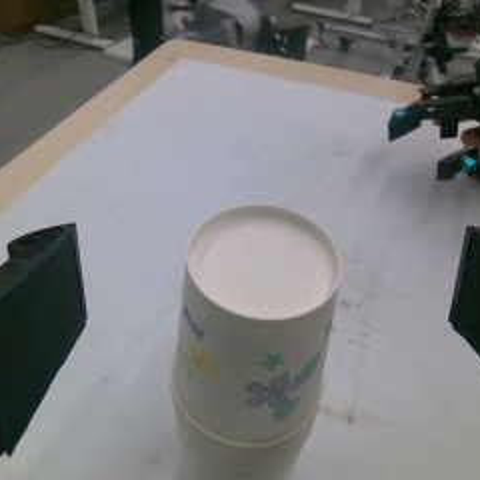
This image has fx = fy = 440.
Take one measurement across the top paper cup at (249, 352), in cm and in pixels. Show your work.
Real size ≈ 9.5 cm
Edges: (235, 438), (273, 209)
Apparent size = √((273 − 235)² + (438 − 209)²) = 232 px
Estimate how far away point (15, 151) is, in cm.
153.5
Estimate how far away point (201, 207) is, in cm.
44.3
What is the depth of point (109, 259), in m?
0.390
